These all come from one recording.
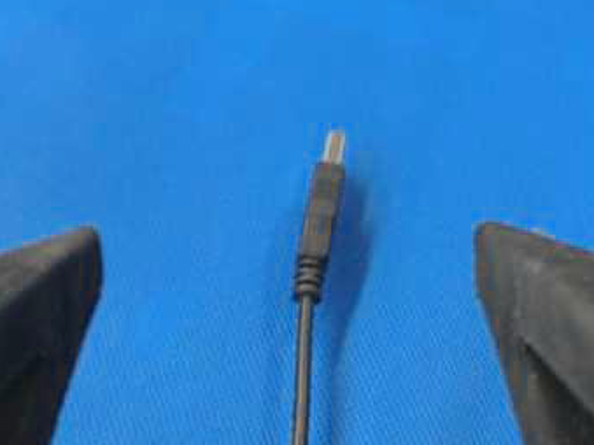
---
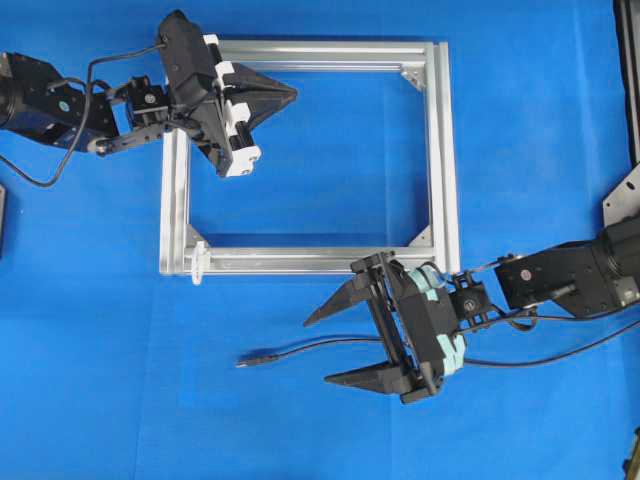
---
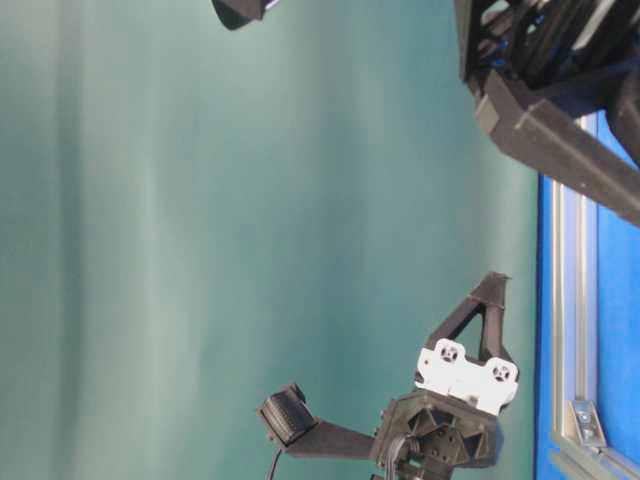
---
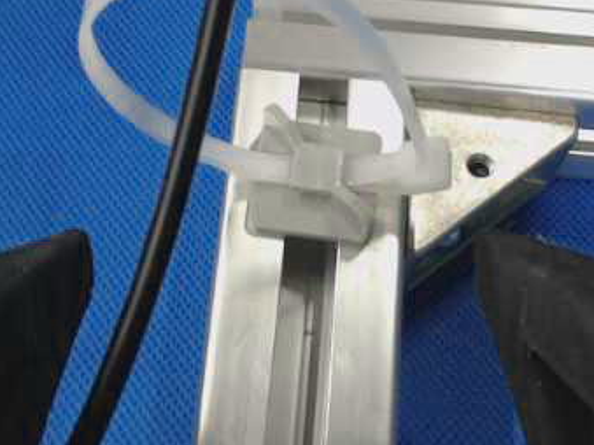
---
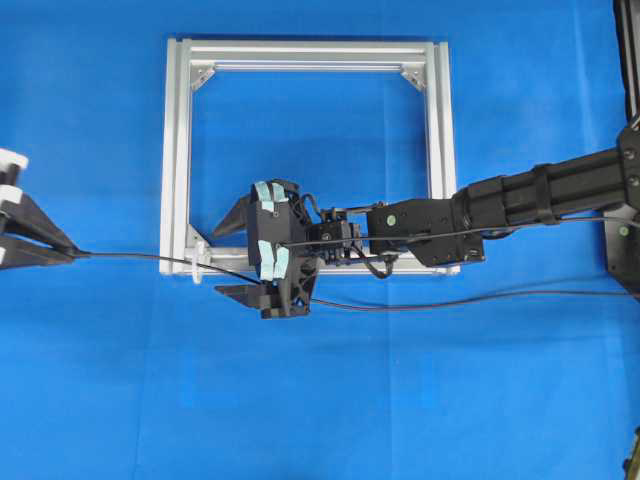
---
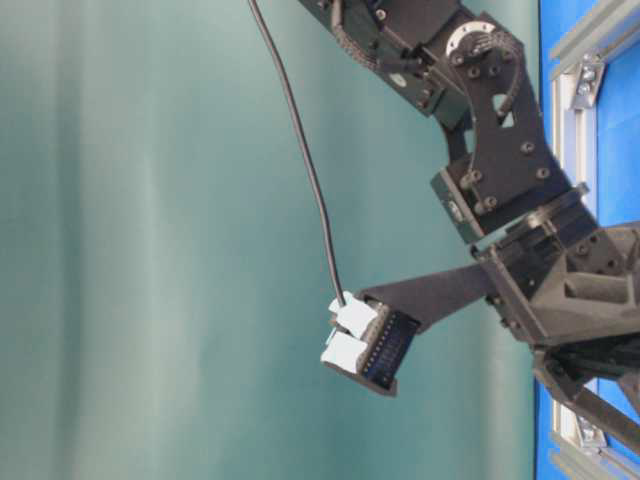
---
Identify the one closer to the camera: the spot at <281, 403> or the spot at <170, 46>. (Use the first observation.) spot at <281, 403>
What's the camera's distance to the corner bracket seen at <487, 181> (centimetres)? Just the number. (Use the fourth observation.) 18.4
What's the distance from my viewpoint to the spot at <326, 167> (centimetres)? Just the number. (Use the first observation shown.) 27.9
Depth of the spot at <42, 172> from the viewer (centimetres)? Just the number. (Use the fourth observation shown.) 21.1
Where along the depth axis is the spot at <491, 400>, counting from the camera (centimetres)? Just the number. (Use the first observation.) 25.7
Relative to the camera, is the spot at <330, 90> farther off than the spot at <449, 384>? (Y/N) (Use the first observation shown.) Y
